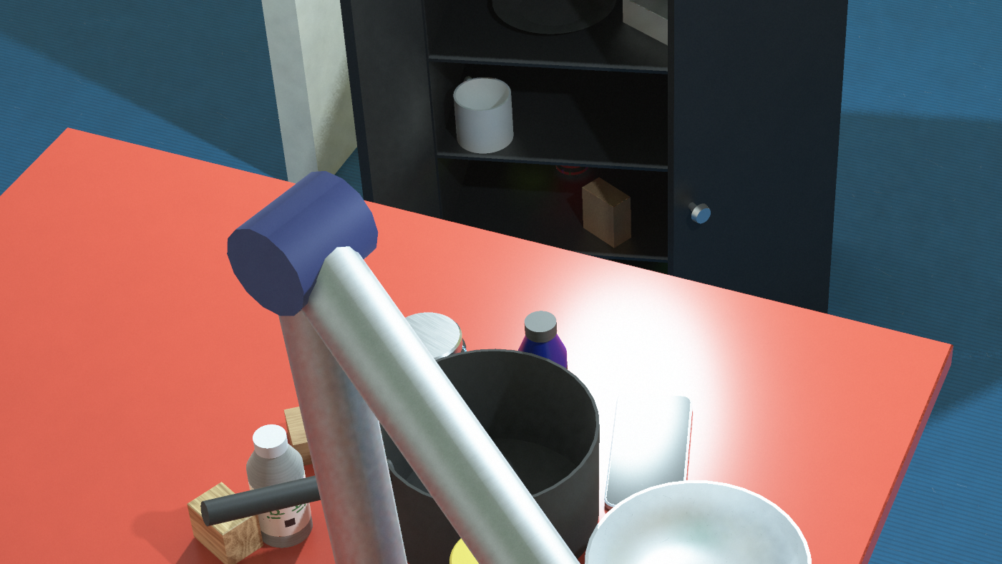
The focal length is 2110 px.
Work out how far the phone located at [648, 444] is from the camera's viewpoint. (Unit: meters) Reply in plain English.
About 2.01 m.
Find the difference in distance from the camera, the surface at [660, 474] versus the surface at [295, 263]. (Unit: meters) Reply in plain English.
Roughly 0.71 m.
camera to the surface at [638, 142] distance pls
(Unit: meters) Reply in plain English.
3.11 m from the camera.
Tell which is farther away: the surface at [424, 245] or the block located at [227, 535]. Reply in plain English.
The surface at [424, 245], I'd say.
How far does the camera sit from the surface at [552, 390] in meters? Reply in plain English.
Around 1.96 m.
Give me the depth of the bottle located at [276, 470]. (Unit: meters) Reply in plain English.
Around 1.88 m.
